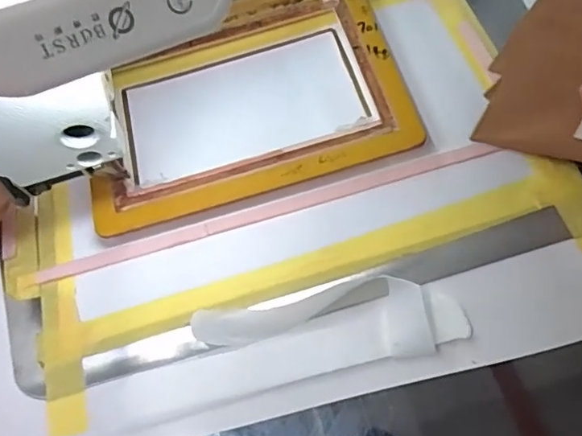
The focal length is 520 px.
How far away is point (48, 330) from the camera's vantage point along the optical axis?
1.096ft

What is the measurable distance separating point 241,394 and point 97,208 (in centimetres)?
15.5

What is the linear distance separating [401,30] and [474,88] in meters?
0.078

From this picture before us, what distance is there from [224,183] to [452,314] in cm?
16.7

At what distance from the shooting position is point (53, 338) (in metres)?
0.332

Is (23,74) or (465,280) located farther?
(465,280)

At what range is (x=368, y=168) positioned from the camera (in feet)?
1.164

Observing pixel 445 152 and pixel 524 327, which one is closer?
pixel 524 327

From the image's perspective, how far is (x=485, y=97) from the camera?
370mm

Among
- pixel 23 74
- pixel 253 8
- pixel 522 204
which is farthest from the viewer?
pixel 253 8

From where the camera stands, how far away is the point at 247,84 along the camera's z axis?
405 mm

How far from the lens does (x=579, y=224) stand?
32.4 cm

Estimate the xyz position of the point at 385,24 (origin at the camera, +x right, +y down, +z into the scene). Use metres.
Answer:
(0.075, -0.155, 0.411)

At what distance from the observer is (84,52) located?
178 mm

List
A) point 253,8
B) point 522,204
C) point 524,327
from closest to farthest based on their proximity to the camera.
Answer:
1. point 524,327
2. point 522,204
3. point 253,8

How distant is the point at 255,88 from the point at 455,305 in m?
0.221

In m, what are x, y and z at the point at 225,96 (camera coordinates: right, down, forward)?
(-0.051, -0.094, 0.401)

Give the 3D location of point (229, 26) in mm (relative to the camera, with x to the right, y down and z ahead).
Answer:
(-48, -150, 400)

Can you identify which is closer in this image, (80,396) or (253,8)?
(80,396)

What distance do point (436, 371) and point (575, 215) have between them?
13.3 cm

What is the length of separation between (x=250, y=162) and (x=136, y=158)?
0.303 feet

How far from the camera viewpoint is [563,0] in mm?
398

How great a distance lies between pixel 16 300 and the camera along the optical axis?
345 millimetres
